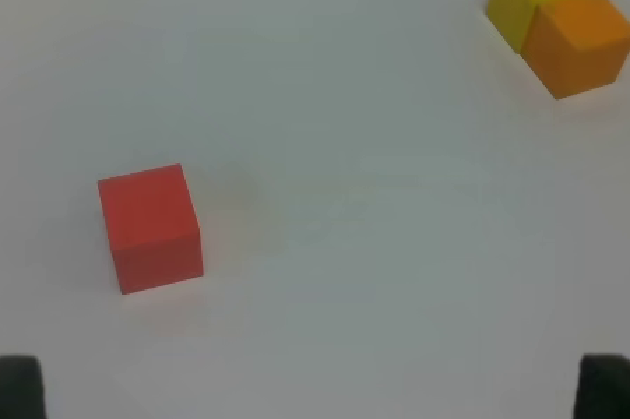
Q: From where this photo was taken, how far away is the orange block located at (580, 42)?
(A) 0.217 metres (B) 0.456 metres
A: B
Q: How much further along its pointing direction must the tool tip go to reach the level of the red block located at (148, 207)?
(A) 0.054 metres (B) 0.248 metres (C) 0.115 metres
A: B
Q: Which way to the red block located at (148, 207) from the tool tip, left or right?
(A) right (B) left
A: B
